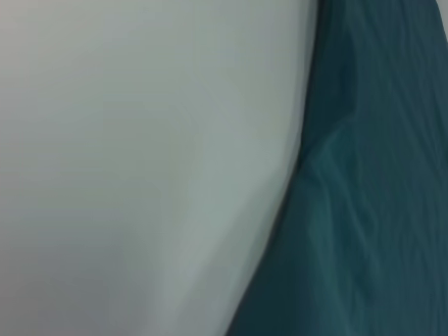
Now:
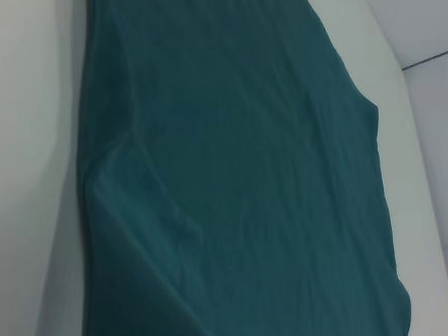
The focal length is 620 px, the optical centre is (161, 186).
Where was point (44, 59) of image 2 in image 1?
[294, 45]
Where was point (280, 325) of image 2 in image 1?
[417, 332]
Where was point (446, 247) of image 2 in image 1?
out of view
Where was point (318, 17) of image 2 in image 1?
out of view
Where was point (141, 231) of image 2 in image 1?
[345, 201]
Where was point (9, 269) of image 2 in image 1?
[268, 194]
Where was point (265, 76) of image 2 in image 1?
[421, 115]
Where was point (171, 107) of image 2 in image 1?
[361, 115]
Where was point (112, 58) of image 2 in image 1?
[338, 58]
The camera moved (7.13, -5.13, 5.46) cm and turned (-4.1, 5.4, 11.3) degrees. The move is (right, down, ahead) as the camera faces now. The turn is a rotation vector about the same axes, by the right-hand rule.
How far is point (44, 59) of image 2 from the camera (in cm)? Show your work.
Same point in image 1: (294, 45)
Lens distortion: small
Without the rotation = (294, 45) rotated by (4.1, -5.4, -11.3) degrees = (202, -18)
Shift in x = 202 − 44 = 158 px
Pixels from centre = 202 − 161 = 41 px
Depth = (focal length × move right − pixels from centre × move ahead) ÷ shift = (620 × 7.13 − 41 × 5.46) ÷ 158 = (4420.6 − 223.86) ÷ 158 = 4196.74 ÷ 158 = 26.6 cm
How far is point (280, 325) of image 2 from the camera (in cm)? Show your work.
Same point in image 1: (417, 332)
Lens distortion: small
Without the rotation = (417, 332) rotated by (4.1, -5.4, -11.3) degrees = (367, 237)
Shift in y = 237 − 325 = -88 px
Pixels from centre = 237 − 186 = 51 px
Depth = (focal length × move down − pixels from centre × move ahead) ÷ shift = (620 × (-5.13) − 51 × 5.46) ÷ (-88) = (-3180.6 − 278.46) ÷ (-88) = -3459.06 ÷ (-88) = 39.3 cm
